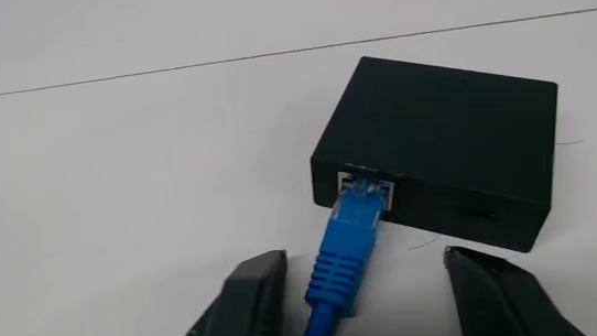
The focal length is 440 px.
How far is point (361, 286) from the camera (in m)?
0.102
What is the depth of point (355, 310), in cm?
9.8
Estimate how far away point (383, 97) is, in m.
0.115
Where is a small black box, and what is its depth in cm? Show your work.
Location: (423, 150)
Endpoints: (323, 136), (552, 168)
Size in pixels = sqrt((552 - 323)**2 + (168 - 136)**2) = 231 px
Real size ~ 5.3 cm
Distance from the camera = focal length * real size / size in pixels = 440 * 5.3 / 231 = 10.1 cm
